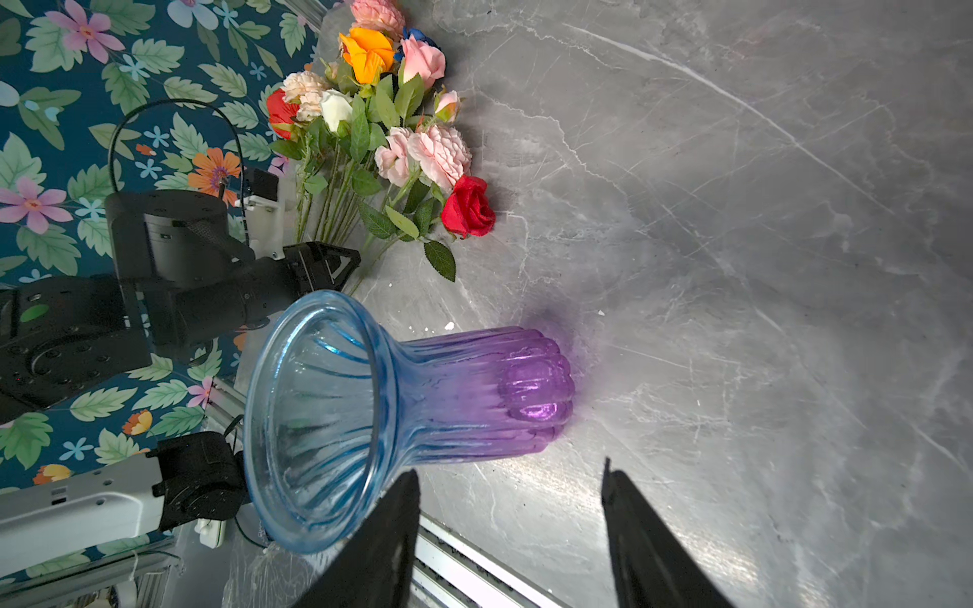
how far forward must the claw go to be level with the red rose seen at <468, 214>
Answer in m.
Close to 0.302 m.

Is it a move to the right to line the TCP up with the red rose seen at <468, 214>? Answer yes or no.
no

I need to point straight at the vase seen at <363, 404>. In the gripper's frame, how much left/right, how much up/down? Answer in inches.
To center the vase seen at <363, 404> on the tool axis, the gripper moves 3.2 in to the left and 2.1 in down.

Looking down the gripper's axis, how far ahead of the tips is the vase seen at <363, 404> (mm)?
Around 87 mm forward.

